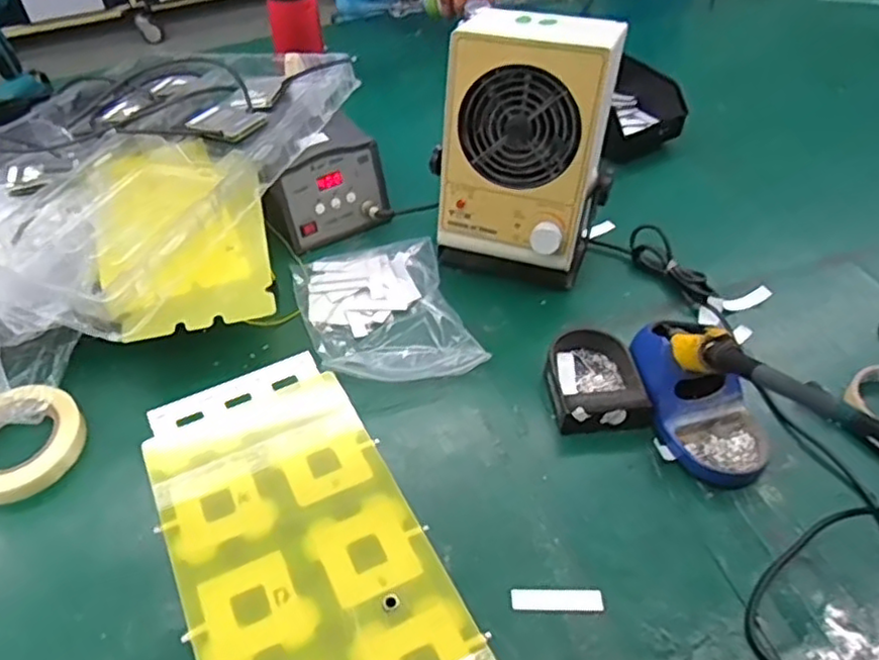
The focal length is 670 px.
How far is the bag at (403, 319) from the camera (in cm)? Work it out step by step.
Edges: (314, 350), (487, 352)
Actual span ≈ 18.2 cm
Span in pixels = sqrt((487 - 314)^2 + (352 - 350)^2) = 173 px
Depth = focal length * actual span / span in pixels = 670 * 18.2 / 173 = 70.5 cm
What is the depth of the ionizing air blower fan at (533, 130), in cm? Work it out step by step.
Edges: (546, 12), (508, 273)
Actual span ≈ 26.3 cm
Span in pixels = sqrt((546 - 508)^2 + (273 - 12)^2) = 264 px
Depth = focal length * actual span / span in pixels = 670 * 26.3 / 264 = 66.7 cm
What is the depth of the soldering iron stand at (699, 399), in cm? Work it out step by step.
Edges: (671, 321), (728, 489)
Actual span ≈ 14.9 cm
Span in pixels = sqrt((728 - 671)^2 + (489 - 321)^2) = 177 px
Depth = focal length * actual span / span in pixels = 670 * 14.9 / 177 = 56.4 cm
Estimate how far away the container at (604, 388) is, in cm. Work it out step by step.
Edges: (546, 381), (641, 382)
Actual span ≈ 8.6 cm
Span in pixels = sqrt((641 - 546)^2 + (382 - 381)^2) = 95 px
Depth = focal length * actual span / span in pixels = 670 * 8.6 / 95 = 60.7 cm
